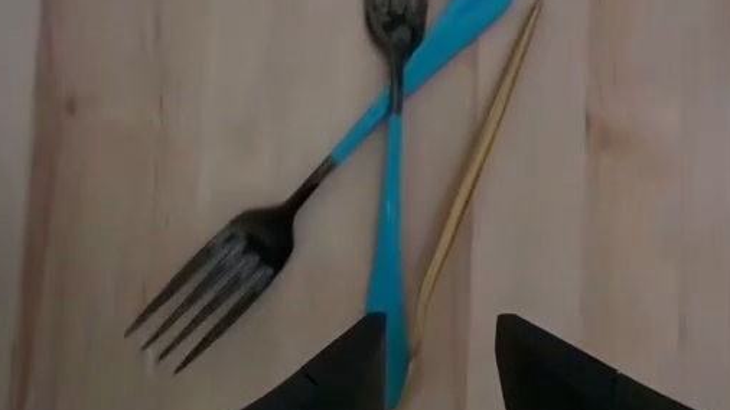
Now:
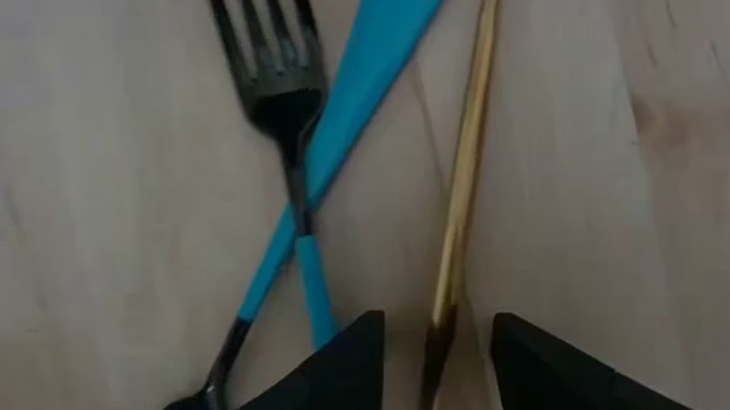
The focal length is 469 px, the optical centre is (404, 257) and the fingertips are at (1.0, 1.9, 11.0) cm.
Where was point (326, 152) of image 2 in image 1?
[417, 72]
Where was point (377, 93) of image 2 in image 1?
[453, 50]
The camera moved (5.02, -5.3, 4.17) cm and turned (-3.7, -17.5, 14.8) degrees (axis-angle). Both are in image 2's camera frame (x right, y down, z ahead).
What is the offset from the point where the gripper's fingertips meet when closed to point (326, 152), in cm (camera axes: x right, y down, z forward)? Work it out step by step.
Match in image 1: (417, 72)
Lens distortion: small
With the camera's turn undone = (417, 72) rotated by (3.7, 17.5, -14.8) degrees = (510, 11)
Shift in x = 510 - 326 = 184 px
Pixels from centre = 510 - 404 = 106 px
Depth = (focal length × move right - pixels from centre × move ahead) / shift = (469 × 5.02 - 106 × 4.17) / 184 = (2354.38 - 442.02) / 184 = 1912.36 / 184 = 10.4 cm
Right of the camera = (x - centre x) × depth / focal length = (326 - 404) × 10.4 / 469 = -1.7 cm
Down from the camera = (y - centre y) × depth / focal length = (152 - 257) × 10.4 / 469 = -2.3 cm
Offset = (right, down, depth) - fingertips = (-1.7, -2.3, 10.4) - (1.0, 1.9, 11.0) = (-2.7, -4.2, -0.6) cm
If I closed now, would that point be between the fingertips? no
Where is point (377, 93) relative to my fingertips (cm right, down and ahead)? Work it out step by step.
Match in image 1: (453, 50)
Lens distortion: small
With the camera's turn undone = (453, 50) rotated by (3.7, 17.5, -14.8) degrees = (543, -28)
Shift in x = 543 - 377 = 166 px
Pixels from centre = 543 - 404 = 139 px
Depth = (focal length × move right - pixels from centre × move ahead) / shift = (469 × 5.02 - 139 × 4.17) / 166 = (2354.38 - 579.63) / 166 = 1774.75 / 166 = 10.7 cm
Right of the camera = (x - centre x) × depth / focal length = (377 - 404) × 10.7 / 469 = -0.6 cm
Down from the camera = (y - centre y) × depth / focal length = (93 - 257) × 10.7 / 469 = -3.7 cm
Offset = (right, down, depth) - fingertips = (-0.6, -3.7, 10.7) - (1.0, 1.9, 11.0) = (-1.6, -5.6, -0.3) cm
If I closed now, would that point be between the fingertips? no
